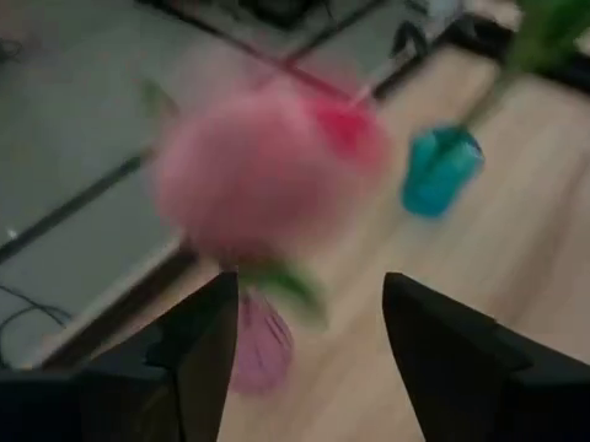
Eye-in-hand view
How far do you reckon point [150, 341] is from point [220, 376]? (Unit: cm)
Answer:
2.4 centimeters.
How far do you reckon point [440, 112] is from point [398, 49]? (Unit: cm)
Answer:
15.9 centimeters.
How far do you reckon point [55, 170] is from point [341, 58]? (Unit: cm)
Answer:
145.3 centimeters.
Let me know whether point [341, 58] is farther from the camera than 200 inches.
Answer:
Nope.
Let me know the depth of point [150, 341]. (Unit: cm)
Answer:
6.5 centimeters.
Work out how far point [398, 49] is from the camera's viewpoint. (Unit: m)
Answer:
0.638 meters.
